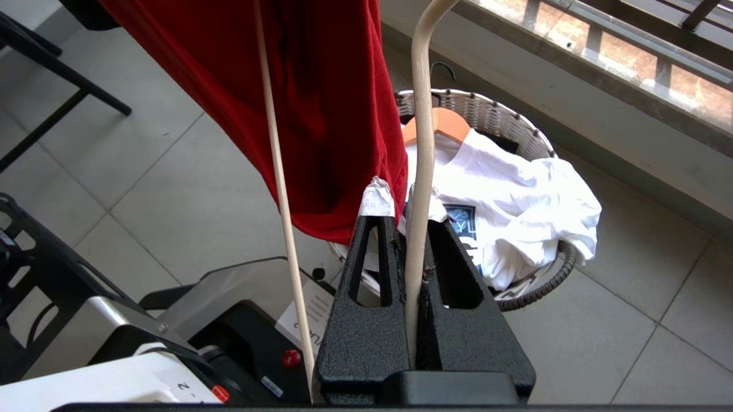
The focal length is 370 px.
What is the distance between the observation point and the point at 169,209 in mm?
988

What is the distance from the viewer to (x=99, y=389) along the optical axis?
11.63 inches

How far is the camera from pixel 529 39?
70.4 centimetres

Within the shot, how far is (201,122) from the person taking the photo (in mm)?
1052

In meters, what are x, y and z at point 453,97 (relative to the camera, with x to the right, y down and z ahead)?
(0.138, -0.180, 0.614)

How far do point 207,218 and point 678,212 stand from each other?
3.669ft

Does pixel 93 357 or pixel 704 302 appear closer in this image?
pixel 93 357

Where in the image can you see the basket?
(550, 280)

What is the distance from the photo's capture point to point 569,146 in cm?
89.1

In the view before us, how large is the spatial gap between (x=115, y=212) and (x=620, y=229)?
50.07 inches

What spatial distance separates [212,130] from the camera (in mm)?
1040

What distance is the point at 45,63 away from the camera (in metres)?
0.874

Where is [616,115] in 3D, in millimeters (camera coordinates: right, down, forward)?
(481, -178, 721)

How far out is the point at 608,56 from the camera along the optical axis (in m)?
0.662

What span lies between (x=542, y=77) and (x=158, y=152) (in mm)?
998

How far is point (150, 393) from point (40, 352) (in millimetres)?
180

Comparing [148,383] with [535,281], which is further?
[535,281]
